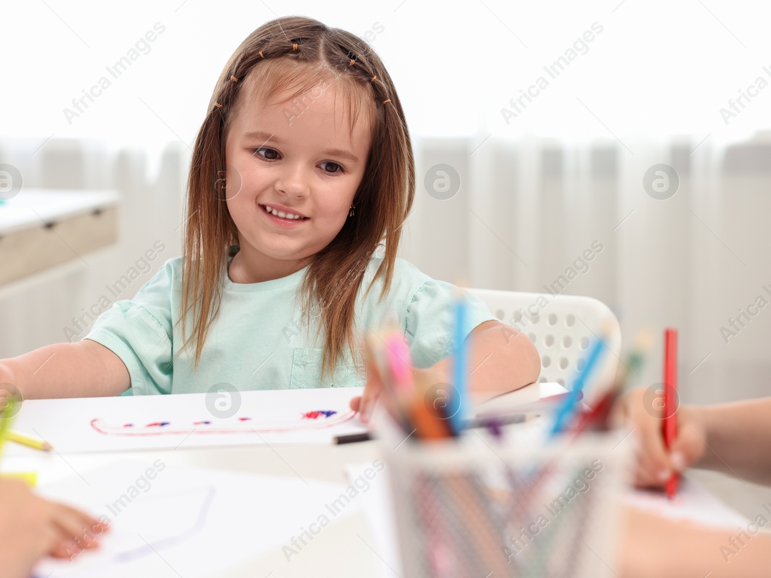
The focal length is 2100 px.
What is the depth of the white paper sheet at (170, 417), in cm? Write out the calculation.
Opposite edges: (17, 428), (355, 414)
Real size parallel to the image plane ~ 24.3 cm
Size in pixels = sqrt((355 - 17)**2 + (428 - 414)**2) = 338 px
Depth = focal length * real size / size in pixels = 2100 * 24.3 / 338 = 151.0 cm
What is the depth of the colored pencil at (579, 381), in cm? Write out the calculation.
Opposite edges: (602, 336), (552, 436)
Real size parallel to the image plane ~ 4.3 cm
Size in pixels = sqrt((602 - 552)**2 + (436 - 336)**2) = 112 px
Depth = focal length * real size / size in pixels = 2100 * 4.3 / 112 = 80.6 cm
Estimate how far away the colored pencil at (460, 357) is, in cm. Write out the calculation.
Opposite edges: (459, 298), (459, 435)
Real size parallel to the image plane ~ 5.5 cm
Size in pixels = 435 - 298 = 137 px
Depth = focal length * real size / size in pixels = 2100 * 5.5 / 137 = 84.3 cm
